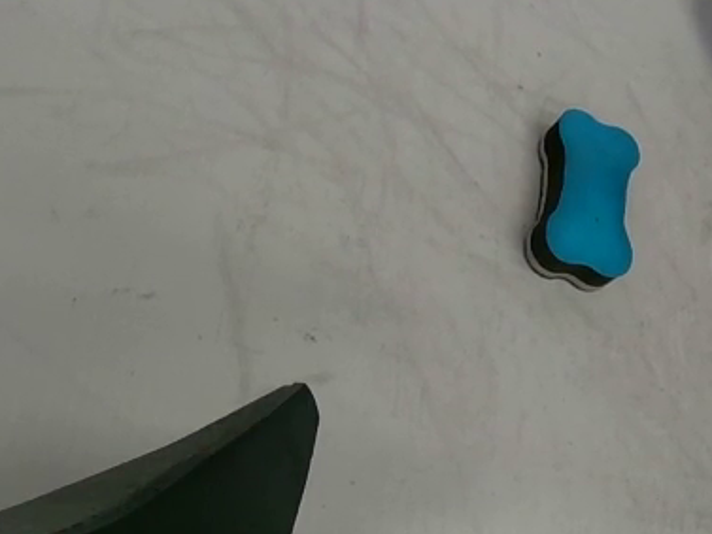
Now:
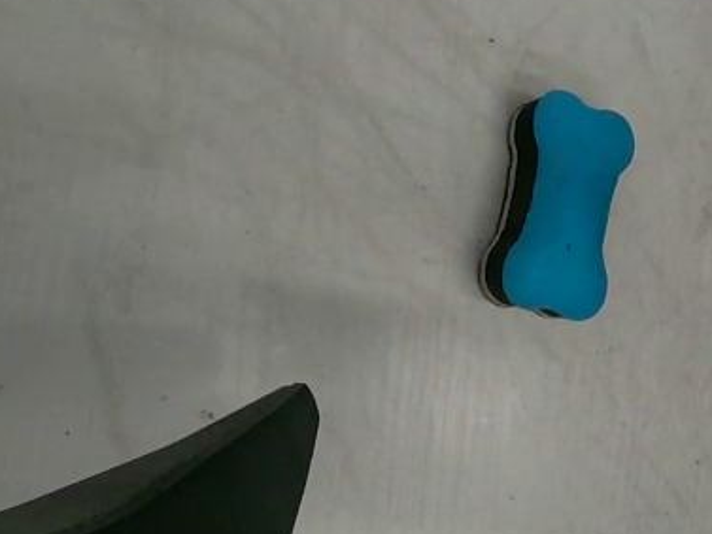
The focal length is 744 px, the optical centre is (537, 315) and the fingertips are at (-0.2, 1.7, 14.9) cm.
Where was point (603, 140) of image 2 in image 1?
[614, 146]
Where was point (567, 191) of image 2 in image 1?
[591, 178]
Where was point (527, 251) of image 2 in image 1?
[564, 219]
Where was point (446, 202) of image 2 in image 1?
[495, 196]
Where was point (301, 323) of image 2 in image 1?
[384, 273]
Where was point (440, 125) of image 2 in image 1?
[486, 141]
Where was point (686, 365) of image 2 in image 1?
[709, 346]
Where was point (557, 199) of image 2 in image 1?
[583, 183]
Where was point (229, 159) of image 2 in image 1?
[330, 149]
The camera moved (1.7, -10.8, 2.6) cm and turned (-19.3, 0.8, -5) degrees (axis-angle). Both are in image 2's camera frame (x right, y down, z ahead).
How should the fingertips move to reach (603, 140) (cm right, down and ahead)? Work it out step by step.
In image 1: (614, 146)
Lens distortion: small
Corrected for the turn = (614, 146) rotated by (19.3, -0.8, 5) degrees = (643, -142)
Disparity in y = -142 − 140 = -282 px
Pixels from centre = -142 − 315 = -457 px
Depth = (focal length × move down − pixels from centre × move ahead) ÷ disparity = (744 × (-10.8) − (-457) × 2.6) ÷ (-282) = (-8035.2 − (-1188.2)) ÷ (-282) = -6847 ÷ (-282) = 24.3 cm
Right of the camera = (x − centre x) × depth ÷ focal length = (603 − 537) × 24.3 ÷ 744 = 2.2 cm
Down from the camera = (y − centre y) × depth ÷ focal length = (140 − 315) × 24.3 ÷ 744 = -5.7 cm
Offset = (right, down, depth) − fingertips = (2.2, -5.7, 24.3) − (-0.2, 1.7, 14.9) = (2.4, -7.4, 9.4) cm
Between the fingers? no
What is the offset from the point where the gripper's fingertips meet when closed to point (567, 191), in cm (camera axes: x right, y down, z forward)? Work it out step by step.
In image 1: (591, 178)
Lens distortion: small
Corrected for the turn = (591, 178) rotated by (19.3, -0.8, 5) degrees = (612, -103)
Disparity in y = -103 − 191 = -294 px
Pixels from centre = -103 − 315 = -418 px
Depth = (focal length × move down − pixels from centre × move ahead) ÷ disparity = (744 × (-10.8) − (-418) × 2.6) ÷ (-294) = (-8035.2 − (-1086.8)) ÷ (-294) = -6948.4 ÷ (-294) = 23.6 cm
Right of the camera = (x − centre x) × depth ÷ focal length = (567 − 537) × 23.6 ÷ 744 = 1.0 cm
Down from the camera = (y − centre y) × depth ÷ focal length = (191 − 315) × 23.6 ÷ 744 = -3.9 cm
Offset = (right, down, depth) − fingertips = (1.0, -3.9, 23.6) − (-0.2, 1.7, 14.9) = (1.2, -5.6, 8.7) cm
Between the fingers? no
